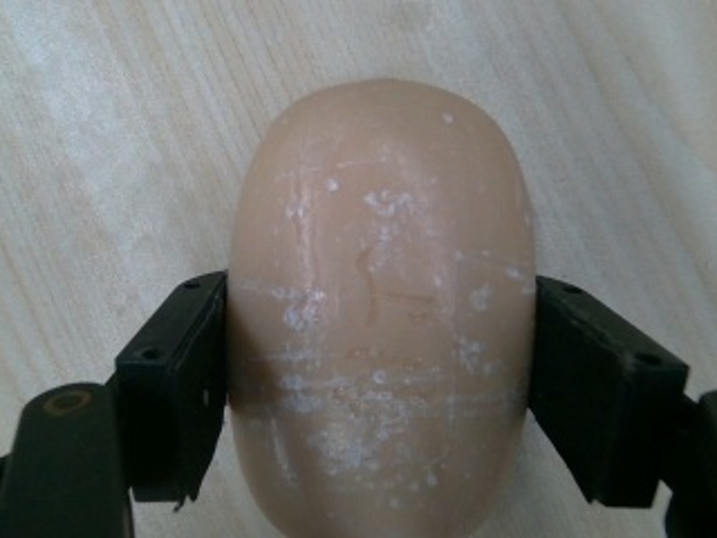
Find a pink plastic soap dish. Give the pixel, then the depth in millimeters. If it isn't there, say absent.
absent

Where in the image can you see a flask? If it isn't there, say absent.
absent

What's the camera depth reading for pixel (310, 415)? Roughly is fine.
~73 millimetres

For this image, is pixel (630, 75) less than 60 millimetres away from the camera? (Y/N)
N

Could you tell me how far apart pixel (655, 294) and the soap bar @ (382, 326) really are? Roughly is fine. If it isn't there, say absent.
~75 millimetres

